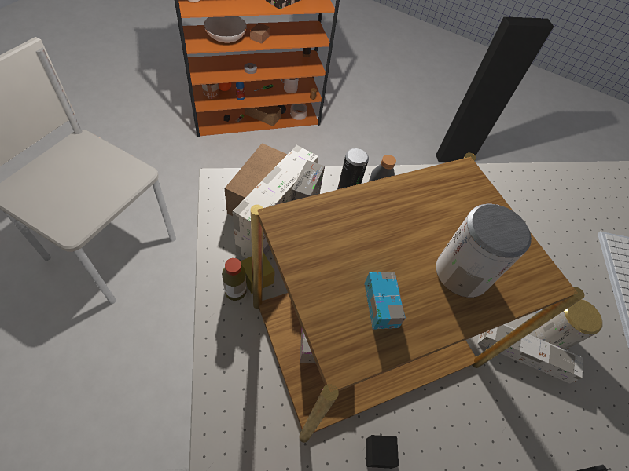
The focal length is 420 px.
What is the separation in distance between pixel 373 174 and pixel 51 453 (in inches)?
58.02

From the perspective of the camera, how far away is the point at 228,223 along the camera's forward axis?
955 millimetres

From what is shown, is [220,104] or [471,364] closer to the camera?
[471,364]

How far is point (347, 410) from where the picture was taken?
2.444 ft

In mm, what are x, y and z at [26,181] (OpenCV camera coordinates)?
(-1044, -195, 1513)

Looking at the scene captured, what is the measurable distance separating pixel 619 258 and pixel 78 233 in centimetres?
159.3

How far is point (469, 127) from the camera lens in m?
2.243

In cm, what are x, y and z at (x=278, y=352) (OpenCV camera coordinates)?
(-6.8, 22.1, 79.0)

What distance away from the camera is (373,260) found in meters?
0.559

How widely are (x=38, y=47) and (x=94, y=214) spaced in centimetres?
56.9

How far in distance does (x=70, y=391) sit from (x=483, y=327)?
5.271 ft

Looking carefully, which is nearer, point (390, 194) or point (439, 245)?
point (439, 245)

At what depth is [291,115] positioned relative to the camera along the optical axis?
252.6cm

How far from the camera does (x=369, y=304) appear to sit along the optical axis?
51.7 cm

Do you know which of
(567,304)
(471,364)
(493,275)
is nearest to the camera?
(493,275)

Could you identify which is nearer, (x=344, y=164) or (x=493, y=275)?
(x=493, y=275)

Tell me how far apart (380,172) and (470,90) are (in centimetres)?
145.7

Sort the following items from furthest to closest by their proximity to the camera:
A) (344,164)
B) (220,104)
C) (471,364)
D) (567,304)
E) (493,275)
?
(220,104), (344,164), (471,364), (567,304), (493,275)

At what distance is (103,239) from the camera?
1937mm

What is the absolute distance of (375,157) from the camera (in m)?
2.425

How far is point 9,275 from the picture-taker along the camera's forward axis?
1.791 metres

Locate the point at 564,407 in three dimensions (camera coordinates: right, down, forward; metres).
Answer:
(0.481, 0.332, 0.804)

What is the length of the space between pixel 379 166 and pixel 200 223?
1.377 feet
